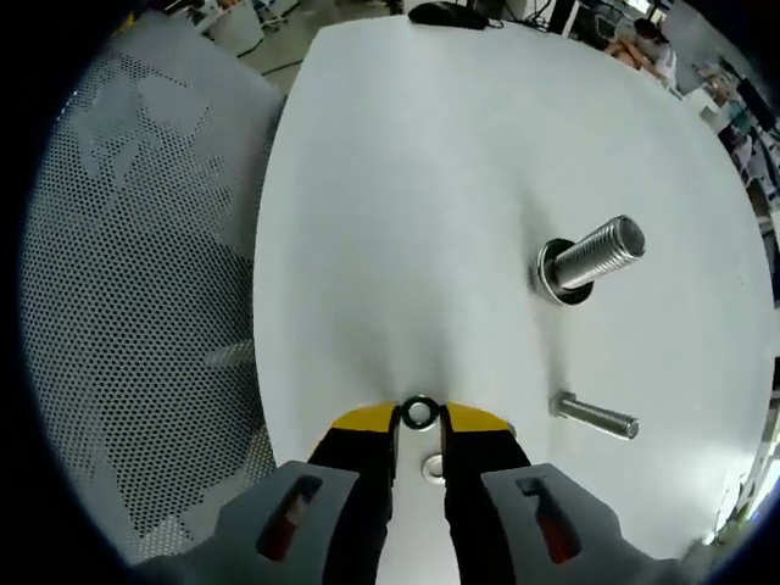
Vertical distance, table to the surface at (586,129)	0.000 meters.
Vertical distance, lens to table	0.136 meters.
